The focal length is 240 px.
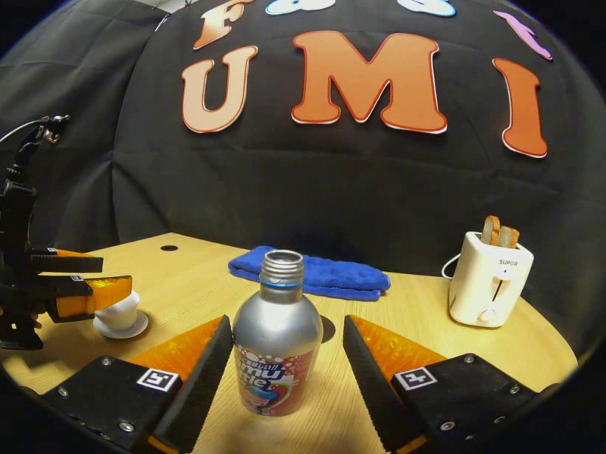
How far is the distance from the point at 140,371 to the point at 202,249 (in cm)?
60.5

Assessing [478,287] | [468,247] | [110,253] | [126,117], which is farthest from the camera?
[126,117]

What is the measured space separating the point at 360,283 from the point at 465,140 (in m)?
0.398

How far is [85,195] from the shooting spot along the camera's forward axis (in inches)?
23.15

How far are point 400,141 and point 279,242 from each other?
0.401 meters

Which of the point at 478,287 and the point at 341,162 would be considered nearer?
the point at 478,287

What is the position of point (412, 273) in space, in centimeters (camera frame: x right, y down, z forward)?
(27.9, 13.5, 54.5)

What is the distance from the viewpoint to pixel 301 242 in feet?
1.927

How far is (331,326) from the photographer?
0.343 meters

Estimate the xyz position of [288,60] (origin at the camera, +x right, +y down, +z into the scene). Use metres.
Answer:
(-0.025, -0.453, 0.431)

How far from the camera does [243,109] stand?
1.673 feet

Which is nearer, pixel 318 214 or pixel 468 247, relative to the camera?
pixel 468 247

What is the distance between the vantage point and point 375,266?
55.2 centimetres

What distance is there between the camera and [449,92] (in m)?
0.339

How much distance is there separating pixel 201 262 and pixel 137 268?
16.2cm

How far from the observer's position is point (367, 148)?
0.452 metres

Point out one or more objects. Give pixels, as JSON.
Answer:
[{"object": "silver water bottle", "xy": [276, 341]}]

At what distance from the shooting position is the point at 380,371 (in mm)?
83
